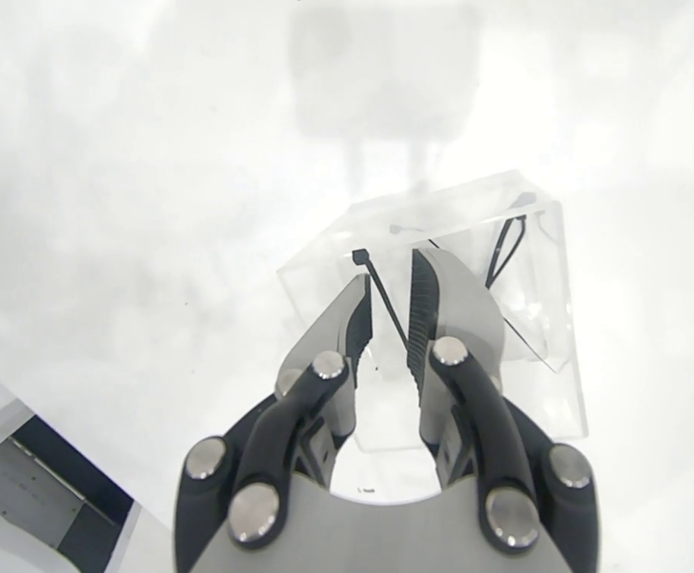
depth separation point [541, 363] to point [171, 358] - 6.3 cm
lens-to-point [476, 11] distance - 10.4 cm
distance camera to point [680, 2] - 8.8 cm
